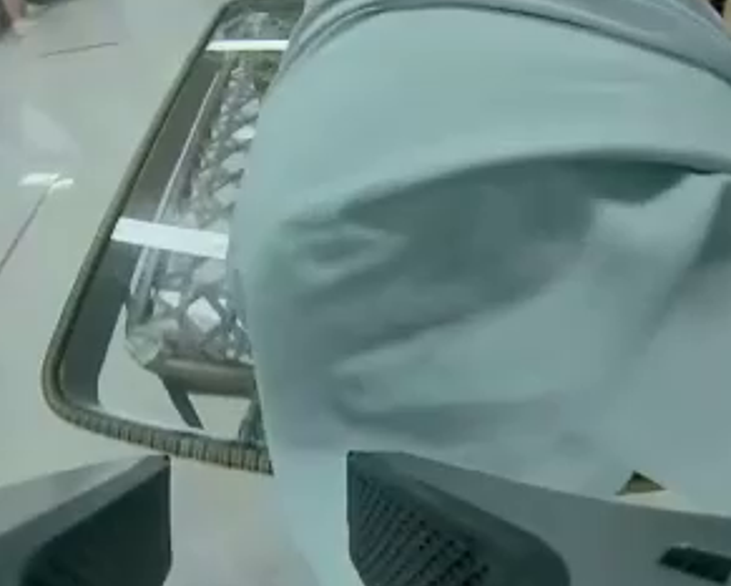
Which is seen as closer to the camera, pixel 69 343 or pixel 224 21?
pixel 69 343

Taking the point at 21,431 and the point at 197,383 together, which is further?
the point at 21,431

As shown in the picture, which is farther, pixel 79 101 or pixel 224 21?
pixel 79 101

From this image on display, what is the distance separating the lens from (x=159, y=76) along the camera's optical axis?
4.753 feet

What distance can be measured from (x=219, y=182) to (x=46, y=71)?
2399mm

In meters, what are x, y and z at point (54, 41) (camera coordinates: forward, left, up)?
(1.672, 2.018, 1.734)

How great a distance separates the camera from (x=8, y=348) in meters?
0.842

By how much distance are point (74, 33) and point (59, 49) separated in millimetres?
189

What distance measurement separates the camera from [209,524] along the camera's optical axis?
0.744 metres

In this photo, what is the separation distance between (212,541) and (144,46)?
2.281 metres

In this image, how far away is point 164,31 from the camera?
5.419ft

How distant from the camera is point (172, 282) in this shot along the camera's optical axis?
0.272 metres

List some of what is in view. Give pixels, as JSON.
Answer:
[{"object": "pillowcase", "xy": [533, 129]}]

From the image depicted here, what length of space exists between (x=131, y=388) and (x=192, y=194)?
7.21 inches

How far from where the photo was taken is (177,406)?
22.5cm

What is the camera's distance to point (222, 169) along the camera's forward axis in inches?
12.97

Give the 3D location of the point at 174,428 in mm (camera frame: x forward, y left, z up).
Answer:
(216, 119, -90)

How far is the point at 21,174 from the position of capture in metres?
1.145
